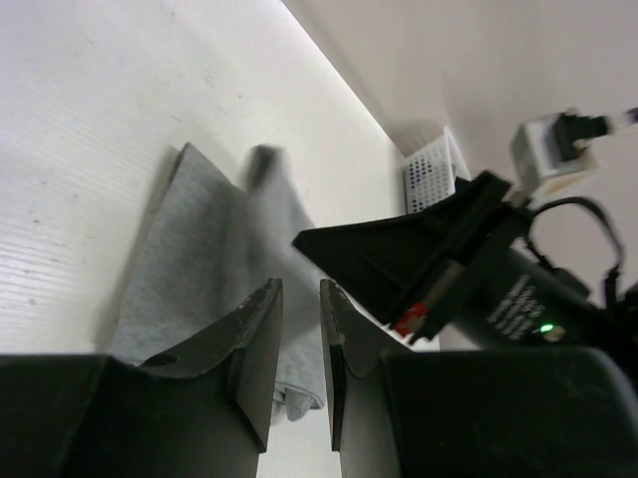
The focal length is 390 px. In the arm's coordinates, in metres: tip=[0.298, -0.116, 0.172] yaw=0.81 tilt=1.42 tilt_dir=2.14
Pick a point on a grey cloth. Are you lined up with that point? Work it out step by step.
Grey cloth: pixel (220, 238)
Spot straight below the gripper: (80, 330)
Gap right in the image ≈ 0.096 m
Gap up in the image ≈ 0.092 m
Image right, in the arm's axes = (cos(yaw), sin(yaw)) = (cos(0.81), sin(0.81)) = (0.689, 0.724)
Image up, in the arm's axes = (-sin(yaw), cos(yaw)) = (-0.724, 0.689)
Move = gap right × image right + gap up × image up = 0.096 × (0.689, 0.724) + 0.092 × (-0.724, 0.689) = (0.000, 0.133) m
New position = tip + move = (0.298, -0.116) + (0.000, 0.133) = (0.298, 0.017) m
Length of the move = √(0.000² + 0.133²) = 0.133 m
Lined up (within 0.02 m)? 0.133 ≥ 0.02, so no
